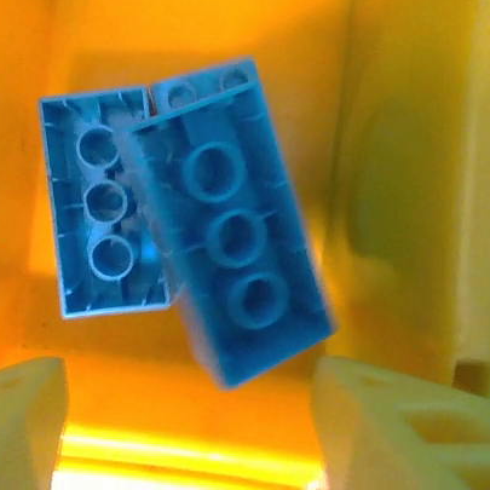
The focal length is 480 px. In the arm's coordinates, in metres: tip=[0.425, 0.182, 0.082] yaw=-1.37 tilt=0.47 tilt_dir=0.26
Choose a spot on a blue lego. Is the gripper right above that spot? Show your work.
Blue lego: pixel (109, 260)
Going straight down, the gripper lands at: (191, 352)
Error right in the image ≈ -0.024 m
Error up in the image ≈ 0.019 m
Image right, in the arm's axes = (cos(yaw), sin(yaw)) = (cos(-1.37), sin(-1.37)) = (0.199, -0.980)
Image up, in the arm's axes = (-sin(yaw), cos(yaw)) = (0.980, 0.199)
Move = error right × image right + error up × image up = -0.024 × (0.199, -0.980) + 0.019 × (0.980, 0.199) = (0.014, 0.027) m
Goal = tip + move = (0.425, 0.182) + (0.014, 0.027) = (0.439, 0.209) m
Length of the move = √(0.014² + 0.027²) = 0.030 m
Lined up (within 0.02 m)? 0.030 ≥ 0.02, so no
